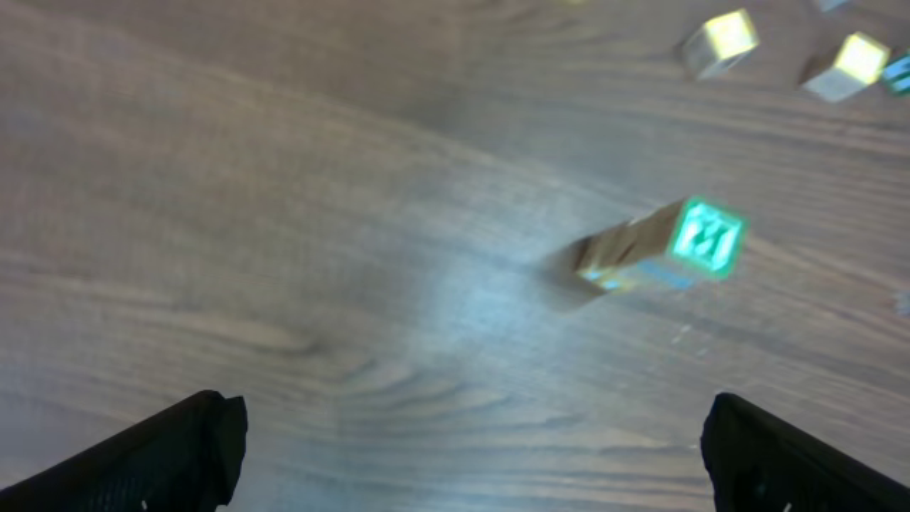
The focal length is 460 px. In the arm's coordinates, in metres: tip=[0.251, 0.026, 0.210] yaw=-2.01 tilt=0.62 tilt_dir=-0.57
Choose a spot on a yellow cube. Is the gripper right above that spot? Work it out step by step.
Yellow cube: pixel (721, 43)
Where the gripper would land: (424, 357)
Error right in the image ~ 0.206 m
Error up in the image ~ 0.224 m
Image right, in the arm's axes = (cos(yaw), sin(yaw)) = (cos(-2.01), sin(-2.01)) = (-0.425, -0.905)
Image up, in the arm's axes = (-sin(yaw), cos(yaw)) = (0.905, -0.425)
Move = error right * image right + error up * image up = 0.206 * (-0.425, -0.905) + 0.224 * (0.905, -0.425) = (0.115, -0.282) m
Goal = tip + move = (0.251, 0.026) + (0.115, -0.282) = (0.366, -0.256) m
Length of the move = sqrt(0.115**2 + (-0.282)**2) = 0.305 m
Lined up (within 0.02 m)? 0.305 >= 0.02, so no
